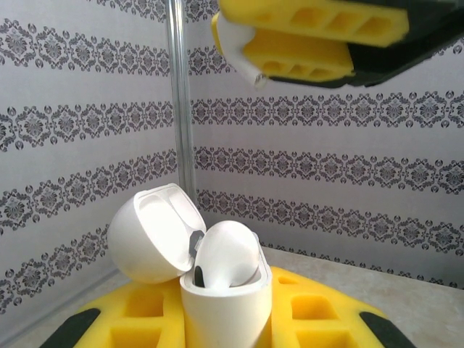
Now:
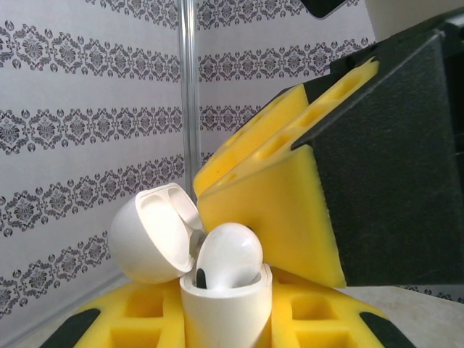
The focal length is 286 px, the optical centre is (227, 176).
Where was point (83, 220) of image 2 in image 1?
[75, 218]
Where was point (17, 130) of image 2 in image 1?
[4, 127]
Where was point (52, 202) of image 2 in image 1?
[43, 200]
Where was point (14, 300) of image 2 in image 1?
[8, 300]
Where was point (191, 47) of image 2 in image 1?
[180, 40]
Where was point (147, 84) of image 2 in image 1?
[136, 79]
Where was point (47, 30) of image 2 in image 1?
[30, 24]
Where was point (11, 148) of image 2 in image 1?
out of view
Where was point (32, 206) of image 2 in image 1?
[23, 205]
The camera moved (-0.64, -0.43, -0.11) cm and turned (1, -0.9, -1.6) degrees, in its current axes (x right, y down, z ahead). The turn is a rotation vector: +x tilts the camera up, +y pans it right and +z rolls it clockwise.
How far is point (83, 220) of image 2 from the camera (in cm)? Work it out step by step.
In image 1: (75, 218)
Lens distortion: small
Corrected for the turn = (75, 218) rotated by (-1, 0.9, 1.6) degrees = (79, 219)
Disparity in x = 79 - 83 = -4 px, too small to triangulate
Depth ≈ 58.5 cm
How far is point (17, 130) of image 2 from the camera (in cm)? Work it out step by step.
In image 1: (4, 127)
Lens distortion: small
Corrected for the turn = (4, 127) rotated by (-1, 0.9, 1.6) degrees = (13, 127)
Disparity in x = 13 - 17 = -4 px, too small to triangulate
Depth ≈ 46.5 cm
